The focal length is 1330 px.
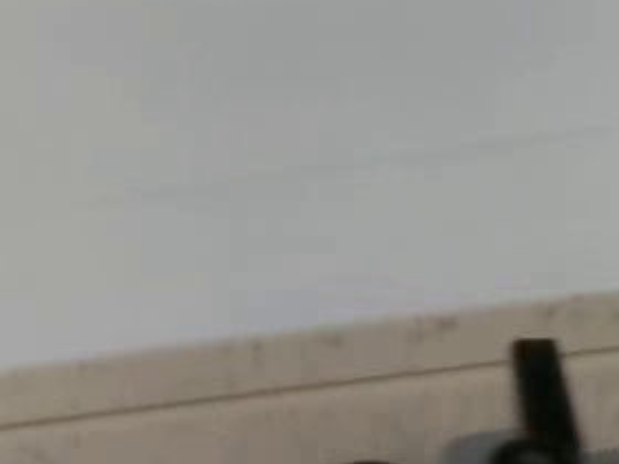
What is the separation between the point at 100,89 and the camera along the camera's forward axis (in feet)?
1.220

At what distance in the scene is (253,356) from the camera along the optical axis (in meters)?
0.290

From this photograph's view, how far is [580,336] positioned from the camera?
0.288 metres

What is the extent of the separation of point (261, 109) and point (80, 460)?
10.5 centimetres

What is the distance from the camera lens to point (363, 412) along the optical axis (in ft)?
0.982

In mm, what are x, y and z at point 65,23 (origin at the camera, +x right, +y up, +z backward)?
(-73, 63, -405)

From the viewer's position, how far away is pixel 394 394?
297 mm

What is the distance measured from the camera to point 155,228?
1.053 feet

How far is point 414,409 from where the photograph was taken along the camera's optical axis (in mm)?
299

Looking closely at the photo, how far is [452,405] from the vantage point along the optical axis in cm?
29.9

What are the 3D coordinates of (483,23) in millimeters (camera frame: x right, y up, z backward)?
(49, 59, -373)

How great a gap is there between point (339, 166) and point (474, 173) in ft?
0.111

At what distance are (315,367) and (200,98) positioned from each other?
10.1cm

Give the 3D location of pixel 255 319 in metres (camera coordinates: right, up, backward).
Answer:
(-0.012, -0.019, -0.292)

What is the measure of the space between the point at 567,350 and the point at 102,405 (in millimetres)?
102

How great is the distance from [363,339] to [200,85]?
110 mm

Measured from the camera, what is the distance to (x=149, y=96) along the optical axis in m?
0.367

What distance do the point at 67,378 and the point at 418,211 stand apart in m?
0.088
